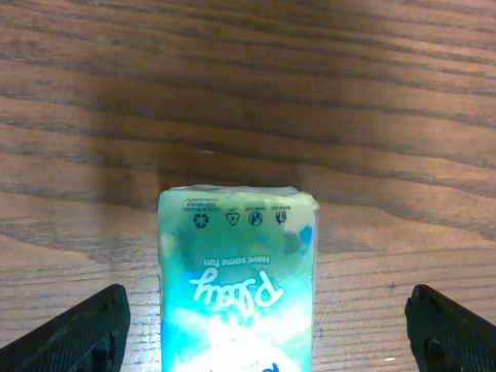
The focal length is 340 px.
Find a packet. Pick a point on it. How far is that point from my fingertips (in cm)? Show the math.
Where the fingertips would meet: at (261, 305), depth ≈ 9.5 cm
Packet: at (238, 231), depth ≈ 10.4 cm
Ahead = object depth - fingertip depth = 10.4 - 9.5 = 0.9 cm
Right of the fingertips ≈ -0.7 cm
Down from the fingertips ≈ -2.0 cm
Straight-line distance = √(ahead² + right² + down²) = √(0.9² + (-0.7)² + (-2.0)²) = 2.3 cm
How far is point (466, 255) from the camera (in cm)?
15.6
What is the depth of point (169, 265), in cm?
10.2
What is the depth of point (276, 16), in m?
0.128
